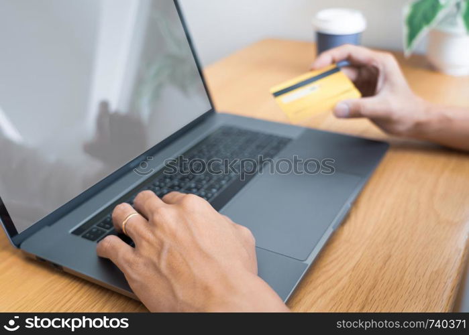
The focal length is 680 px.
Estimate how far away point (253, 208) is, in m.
0.635
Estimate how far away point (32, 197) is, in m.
0.597
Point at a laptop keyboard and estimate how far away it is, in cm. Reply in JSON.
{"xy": [198, 176], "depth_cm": 68.0}
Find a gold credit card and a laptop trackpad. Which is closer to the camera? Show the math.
Gold credit card: pixel (314, 92), depth ~ 73.0 cm
Laptop trackpad: pixel (290, 209), depth ~ 63.1 cm
Comparison: 63.1 < 73.0
Closer to the camera: laptop trackpad
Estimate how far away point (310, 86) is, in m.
0.735
